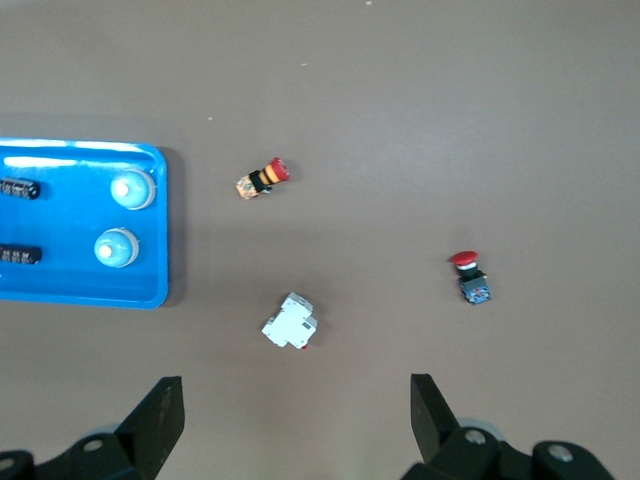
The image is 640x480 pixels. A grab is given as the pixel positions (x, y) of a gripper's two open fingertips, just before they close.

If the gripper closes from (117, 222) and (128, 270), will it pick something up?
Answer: Yes

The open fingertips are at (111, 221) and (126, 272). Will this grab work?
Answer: Yes

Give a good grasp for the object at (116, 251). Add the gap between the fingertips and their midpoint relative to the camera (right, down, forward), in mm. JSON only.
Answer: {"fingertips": [[111, 222], [128, 270]], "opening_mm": 83, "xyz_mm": [-331, 9, 630]}

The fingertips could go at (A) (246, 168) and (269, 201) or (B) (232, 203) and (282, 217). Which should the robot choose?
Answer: A

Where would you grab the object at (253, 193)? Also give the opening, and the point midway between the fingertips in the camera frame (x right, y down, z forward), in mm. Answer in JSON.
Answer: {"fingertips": [[255, 164], [274, 196]], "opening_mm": 57, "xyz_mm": [-89, -96, 605]}

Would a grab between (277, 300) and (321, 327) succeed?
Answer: Yes

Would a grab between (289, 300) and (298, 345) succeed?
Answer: No

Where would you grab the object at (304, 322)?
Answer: [[274, 305], [315, 336]]

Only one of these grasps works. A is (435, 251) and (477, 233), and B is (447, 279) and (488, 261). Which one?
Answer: B

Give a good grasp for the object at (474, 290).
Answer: [[451, 282], [487, 270]]

